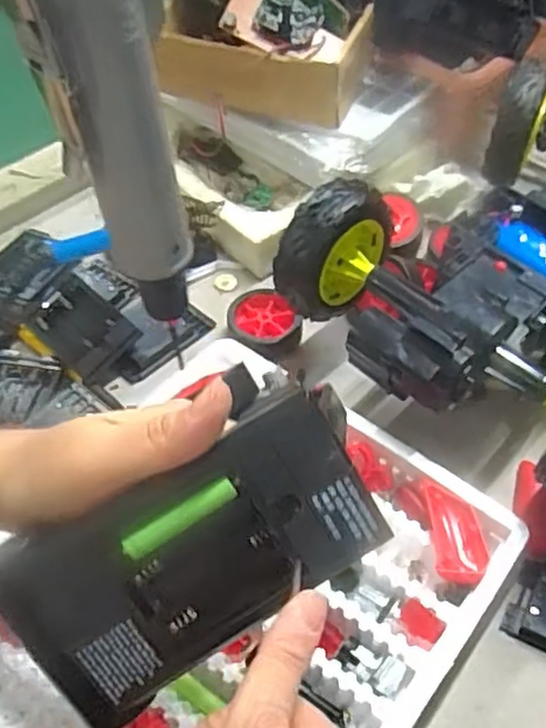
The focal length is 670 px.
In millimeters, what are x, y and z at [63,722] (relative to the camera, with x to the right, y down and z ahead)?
(-112, 195, 359)

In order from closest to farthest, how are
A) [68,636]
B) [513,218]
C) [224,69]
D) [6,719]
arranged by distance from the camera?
[68,636] → [6,719] → [513,218] → [224,69]

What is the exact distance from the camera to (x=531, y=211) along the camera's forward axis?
1.642 ft

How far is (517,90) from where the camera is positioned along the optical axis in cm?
53.5

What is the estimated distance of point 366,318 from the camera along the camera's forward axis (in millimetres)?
434

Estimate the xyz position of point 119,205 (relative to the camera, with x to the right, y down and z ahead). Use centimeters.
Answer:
(-6.0, -6.2, 29.1)

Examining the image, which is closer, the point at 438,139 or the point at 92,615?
the point at 92,615

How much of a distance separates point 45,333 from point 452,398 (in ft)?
1.032

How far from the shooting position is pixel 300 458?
0.789 ft

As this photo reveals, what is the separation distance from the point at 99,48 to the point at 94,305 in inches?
12.62

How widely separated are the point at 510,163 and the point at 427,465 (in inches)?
11.65

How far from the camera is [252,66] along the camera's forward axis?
569mm

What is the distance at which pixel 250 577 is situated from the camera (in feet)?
0.831

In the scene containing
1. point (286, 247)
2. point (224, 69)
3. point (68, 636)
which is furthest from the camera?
point (224, 69)

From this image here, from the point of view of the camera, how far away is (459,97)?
0.628 m

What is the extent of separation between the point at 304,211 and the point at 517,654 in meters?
0.302

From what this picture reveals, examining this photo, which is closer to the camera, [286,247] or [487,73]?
[286,247]

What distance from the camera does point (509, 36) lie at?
574mm

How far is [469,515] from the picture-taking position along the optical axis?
1.288ft

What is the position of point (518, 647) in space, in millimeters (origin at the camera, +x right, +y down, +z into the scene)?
(150, 172, 378)

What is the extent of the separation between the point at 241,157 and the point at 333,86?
0.125 metres

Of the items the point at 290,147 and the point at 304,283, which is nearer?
the point at 304,283

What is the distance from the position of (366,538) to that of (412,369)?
167 millimetres
